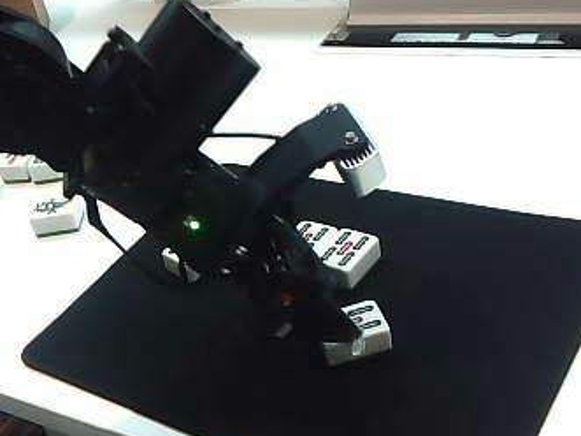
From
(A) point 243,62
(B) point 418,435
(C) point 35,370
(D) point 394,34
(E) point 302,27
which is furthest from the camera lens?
(E) point 302,27

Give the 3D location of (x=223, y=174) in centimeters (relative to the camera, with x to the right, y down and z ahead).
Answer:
(-3.8, -2.5, 45.8)

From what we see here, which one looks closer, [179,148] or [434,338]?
[179,148]

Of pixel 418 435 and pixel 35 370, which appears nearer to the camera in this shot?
pixel 418 435

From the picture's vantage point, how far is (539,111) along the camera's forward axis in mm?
754

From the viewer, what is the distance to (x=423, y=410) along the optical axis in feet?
1.607

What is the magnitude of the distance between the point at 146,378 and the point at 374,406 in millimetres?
161

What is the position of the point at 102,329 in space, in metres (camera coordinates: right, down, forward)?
(-0.144, 0.085, 0.598)

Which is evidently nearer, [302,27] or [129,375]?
[129,375]

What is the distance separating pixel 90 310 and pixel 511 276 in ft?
1.041

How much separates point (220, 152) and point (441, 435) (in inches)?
16.21

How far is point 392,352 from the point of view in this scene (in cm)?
53.3

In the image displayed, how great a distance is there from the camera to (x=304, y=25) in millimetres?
1012

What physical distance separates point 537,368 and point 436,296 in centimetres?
9.2

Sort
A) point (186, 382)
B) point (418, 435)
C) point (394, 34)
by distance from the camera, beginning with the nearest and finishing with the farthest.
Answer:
1. point (418, 435)
2. point (186, 382)
3. point (394, 34)

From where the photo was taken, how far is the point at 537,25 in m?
0.895

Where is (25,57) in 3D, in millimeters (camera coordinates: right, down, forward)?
(-129, -79, 386)

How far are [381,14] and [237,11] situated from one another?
0.207 meters

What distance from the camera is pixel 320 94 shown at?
2.822 ft

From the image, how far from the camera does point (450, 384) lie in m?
0.504

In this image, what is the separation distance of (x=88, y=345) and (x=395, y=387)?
0.762 feet

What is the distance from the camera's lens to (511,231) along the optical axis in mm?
617

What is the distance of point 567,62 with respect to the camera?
2.685 ft
